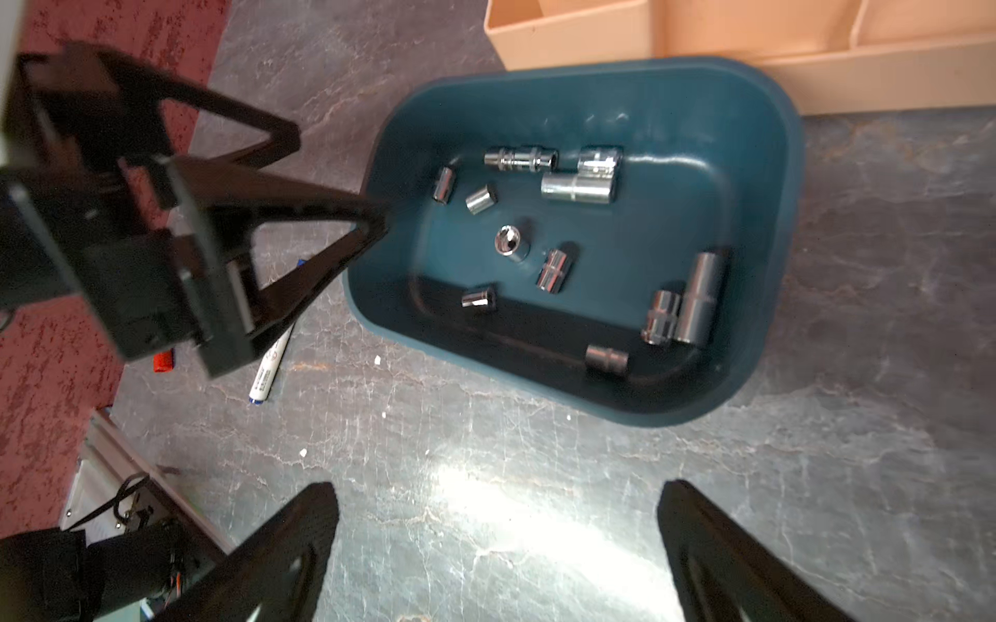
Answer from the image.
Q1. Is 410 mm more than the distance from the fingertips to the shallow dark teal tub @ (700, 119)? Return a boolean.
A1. true

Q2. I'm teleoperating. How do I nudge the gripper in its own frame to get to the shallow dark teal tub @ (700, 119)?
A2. right by 112 mm, up by 87 mm, forward by 150 mm

